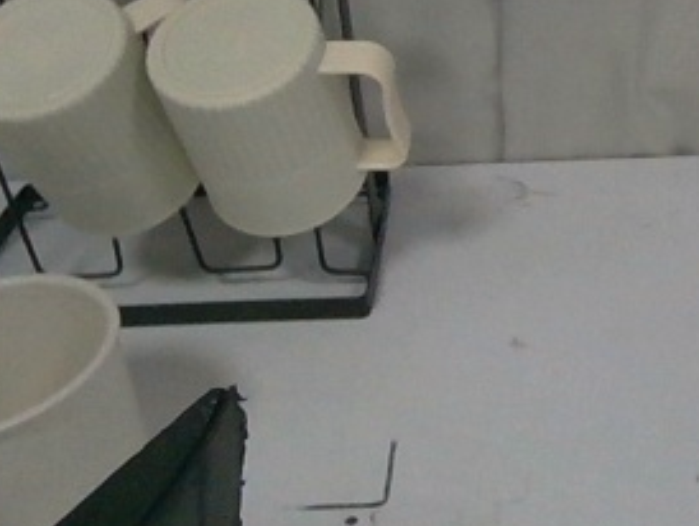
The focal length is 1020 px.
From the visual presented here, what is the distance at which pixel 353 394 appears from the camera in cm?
49.2

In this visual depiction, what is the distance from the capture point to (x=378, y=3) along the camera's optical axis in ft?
1.875

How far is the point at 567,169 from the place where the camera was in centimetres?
63.1

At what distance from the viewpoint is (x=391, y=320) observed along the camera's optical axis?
53.2 cm

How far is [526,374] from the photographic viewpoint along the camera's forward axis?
1.592ft

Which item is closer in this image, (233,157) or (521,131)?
(233,157)

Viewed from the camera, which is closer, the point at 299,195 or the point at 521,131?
the point at 299,195

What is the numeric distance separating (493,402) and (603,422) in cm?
5.2

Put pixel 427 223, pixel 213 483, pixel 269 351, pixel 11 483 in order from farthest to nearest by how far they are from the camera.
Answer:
pixel 427 223 > pixel 269 351 > pixel 11 483 > pixel 213 483

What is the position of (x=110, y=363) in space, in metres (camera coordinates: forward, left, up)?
(0.397, 0.085, -0.036)

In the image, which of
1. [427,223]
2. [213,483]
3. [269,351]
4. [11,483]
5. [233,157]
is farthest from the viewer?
[427,223]

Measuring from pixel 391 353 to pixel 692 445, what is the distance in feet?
0.504

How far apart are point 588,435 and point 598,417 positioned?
1.2cm

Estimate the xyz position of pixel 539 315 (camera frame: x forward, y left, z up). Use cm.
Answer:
(51.9, -9.8, -2.7)

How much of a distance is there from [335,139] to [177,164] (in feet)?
0.246

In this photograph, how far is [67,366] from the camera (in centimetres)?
44.2

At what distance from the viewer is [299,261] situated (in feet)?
1.856

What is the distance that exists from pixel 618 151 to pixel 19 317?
367 millimetres

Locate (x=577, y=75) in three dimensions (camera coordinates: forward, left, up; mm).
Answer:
(589, -136, 112)

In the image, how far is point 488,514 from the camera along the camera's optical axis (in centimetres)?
42.1

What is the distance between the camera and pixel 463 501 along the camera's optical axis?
16.87 inches

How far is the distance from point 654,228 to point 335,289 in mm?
184
